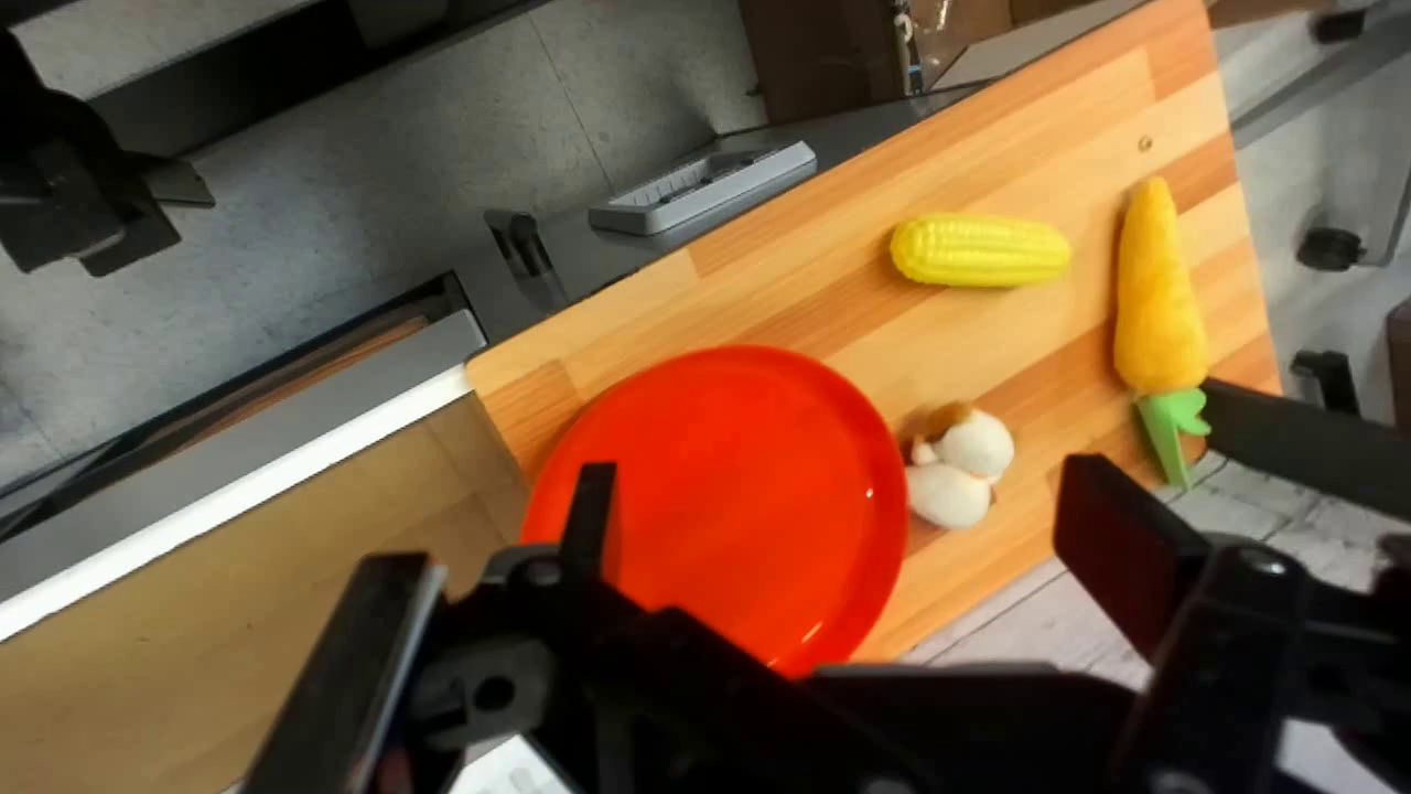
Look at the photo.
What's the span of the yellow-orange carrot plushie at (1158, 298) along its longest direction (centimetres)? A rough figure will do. 17 cm
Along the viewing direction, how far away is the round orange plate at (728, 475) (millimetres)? 369 mm
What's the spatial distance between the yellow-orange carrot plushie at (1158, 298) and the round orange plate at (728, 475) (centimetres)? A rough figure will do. 23 cm
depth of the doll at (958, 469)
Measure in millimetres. 377 mm
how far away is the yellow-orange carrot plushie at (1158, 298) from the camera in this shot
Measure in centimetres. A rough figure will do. 40 cm
